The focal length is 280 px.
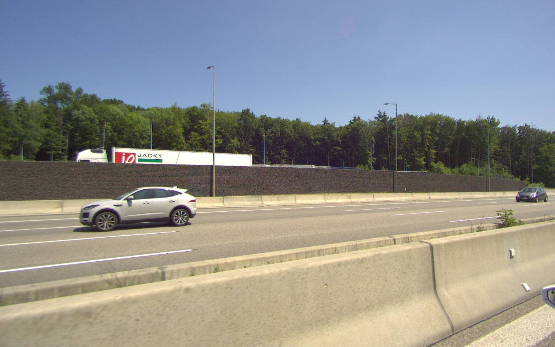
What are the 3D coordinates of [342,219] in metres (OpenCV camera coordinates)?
(3.06, 2.02, 13.79)

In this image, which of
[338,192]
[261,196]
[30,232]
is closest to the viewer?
[30,232]

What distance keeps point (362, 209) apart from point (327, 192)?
47.0ft

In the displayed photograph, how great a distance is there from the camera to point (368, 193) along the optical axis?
32.0 m

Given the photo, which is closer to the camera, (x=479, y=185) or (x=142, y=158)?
(x=142, y=158)

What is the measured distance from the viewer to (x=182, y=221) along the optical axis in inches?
502

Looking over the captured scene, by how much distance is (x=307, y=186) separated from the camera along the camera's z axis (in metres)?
32.4

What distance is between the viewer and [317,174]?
33.1 metres

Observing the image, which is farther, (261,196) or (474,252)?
(261,196)

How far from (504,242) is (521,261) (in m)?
0.46

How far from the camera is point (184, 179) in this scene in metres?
25.5

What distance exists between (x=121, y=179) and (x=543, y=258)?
25.1 meters

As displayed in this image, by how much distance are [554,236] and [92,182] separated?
2575 cm

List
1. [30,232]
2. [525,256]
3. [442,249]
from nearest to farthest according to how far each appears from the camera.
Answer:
[442,249] → [525,256] → [30,232]

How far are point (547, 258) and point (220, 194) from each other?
11.2 meters

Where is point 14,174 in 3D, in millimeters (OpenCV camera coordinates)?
(-18387, -96, 19710)

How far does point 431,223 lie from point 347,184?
23658 millimetres

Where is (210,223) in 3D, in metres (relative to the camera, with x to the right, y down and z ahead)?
(-2.95, 1.98, 12.22)

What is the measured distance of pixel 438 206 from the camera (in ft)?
70.5

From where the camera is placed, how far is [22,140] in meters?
77.6

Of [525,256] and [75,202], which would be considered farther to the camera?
[75,202]

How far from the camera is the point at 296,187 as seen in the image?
3150 cm

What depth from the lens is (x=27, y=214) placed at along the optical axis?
650 inches
